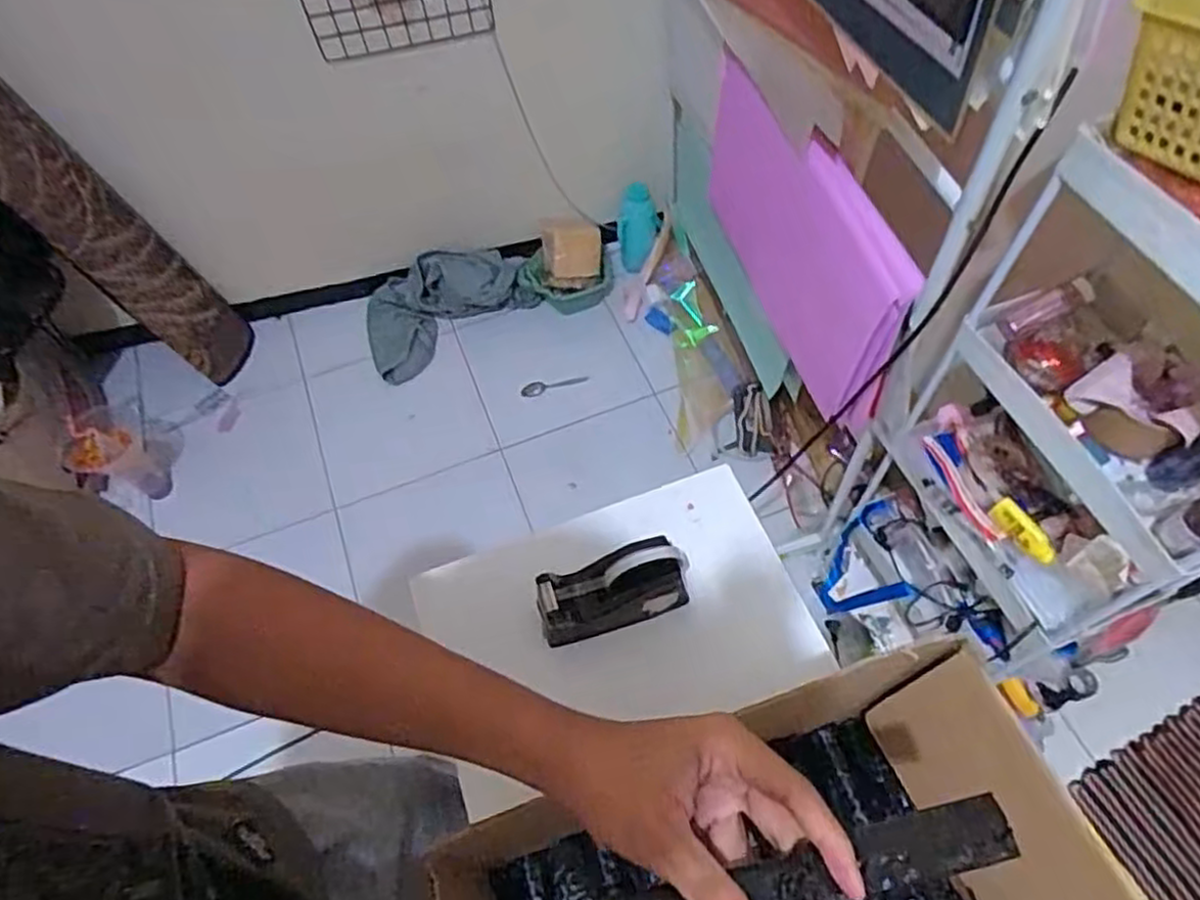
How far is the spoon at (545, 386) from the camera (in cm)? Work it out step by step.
Edges: (520, 395), (588, 376)
Actual size parallel to the image plane: about 16.7 cm
Size in the image = sqrt((588 - 520)^2 + (395 - 376)^2) = 71 px
Focal length: about 740 px
Depth = focal length * actual size / size in the image = 740 * 16.7 / 71 = 174.1 cm
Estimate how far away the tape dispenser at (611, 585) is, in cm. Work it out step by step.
Edges: (539, 615), (688, 563)
Actual size parallel to the image plane: about 16.1 cm
Size in the image = sqrt((688 - 539)^2 + (615 - 563)^2) = 158 px
Depth = focal length * actual size / size in the image = 740 * 16.1 / 158 = 75.4 cm
